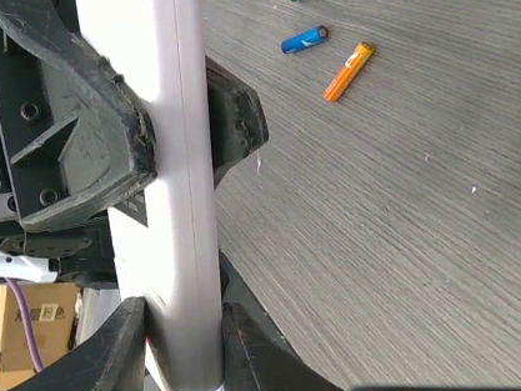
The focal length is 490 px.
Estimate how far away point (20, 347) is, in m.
0.960
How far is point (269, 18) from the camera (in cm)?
40.3
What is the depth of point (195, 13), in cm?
10.1
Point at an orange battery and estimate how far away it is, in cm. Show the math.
Pixel: (362, 53)
Edge pixels: (328, 99), (369, 44)
Apparent size = sqrt((369 - 328)^2 + (99 - 44)^2) = 69 px
True size ≈ 4.2 cm
Distance from the camera = focal length * true size / apparent size = 490 * 4.2 / 69 = 29.8 cm
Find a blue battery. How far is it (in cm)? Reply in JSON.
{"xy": [315, 35], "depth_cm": 33.6}
